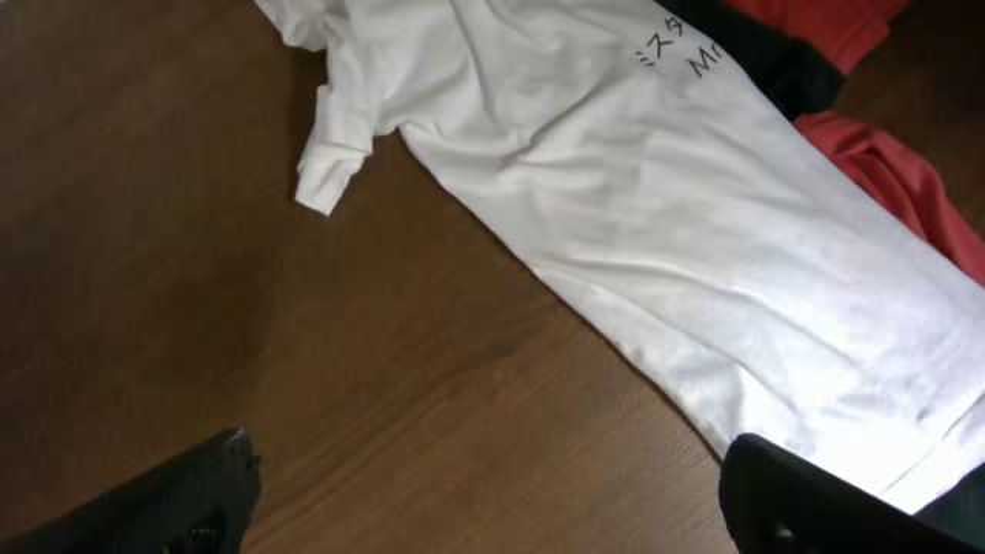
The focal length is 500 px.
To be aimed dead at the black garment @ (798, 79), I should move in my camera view up.
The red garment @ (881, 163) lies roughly 34.1cm from the fingertips.
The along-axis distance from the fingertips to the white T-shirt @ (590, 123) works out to 24.8cm.
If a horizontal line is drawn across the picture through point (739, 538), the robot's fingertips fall above it.
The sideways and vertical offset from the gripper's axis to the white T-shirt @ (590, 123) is 6.1cm right and 2.8cm up.
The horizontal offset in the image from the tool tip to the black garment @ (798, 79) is 19.6cm right.
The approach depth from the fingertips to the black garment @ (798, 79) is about 26.9cm.
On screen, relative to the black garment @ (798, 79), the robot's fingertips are lower.
